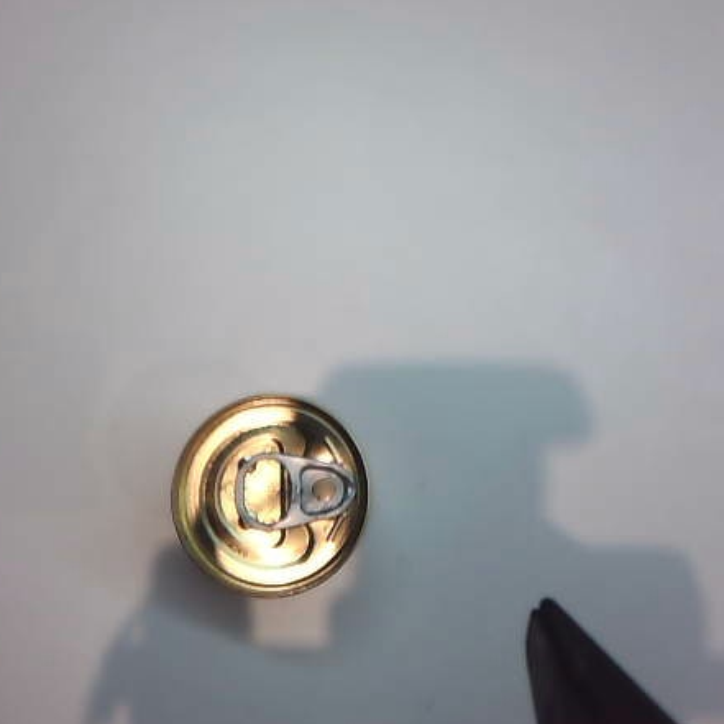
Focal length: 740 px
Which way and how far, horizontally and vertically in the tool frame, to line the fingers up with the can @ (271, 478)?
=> left by 0.8 cm, down by 6.1 cm
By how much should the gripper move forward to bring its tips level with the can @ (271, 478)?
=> 9.4 cm
